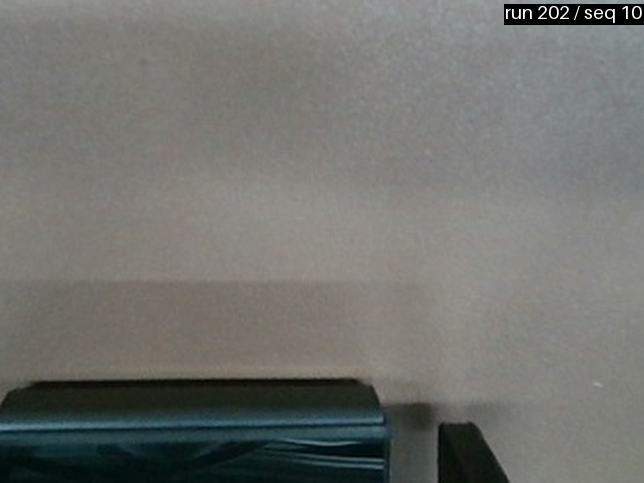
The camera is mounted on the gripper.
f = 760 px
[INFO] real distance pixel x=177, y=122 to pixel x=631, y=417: 4.1 inches
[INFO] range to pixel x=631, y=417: 6.1 inches
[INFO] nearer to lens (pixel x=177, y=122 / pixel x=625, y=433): pixel x=177, y=122
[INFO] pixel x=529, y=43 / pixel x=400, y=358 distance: 2.5 inches
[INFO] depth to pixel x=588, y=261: 5.7 inches
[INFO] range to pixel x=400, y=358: 5.8 inches
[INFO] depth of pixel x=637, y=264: 5.8 inches
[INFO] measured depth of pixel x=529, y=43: 5.2 inches
